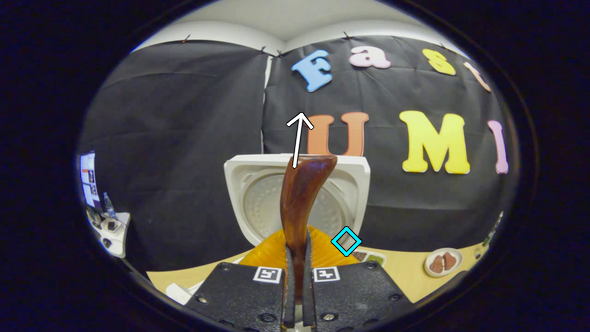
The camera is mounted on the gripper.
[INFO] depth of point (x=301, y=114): 690 mm
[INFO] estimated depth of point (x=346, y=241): 156 mm
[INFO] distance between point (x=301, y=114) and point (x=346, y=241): 673 mm
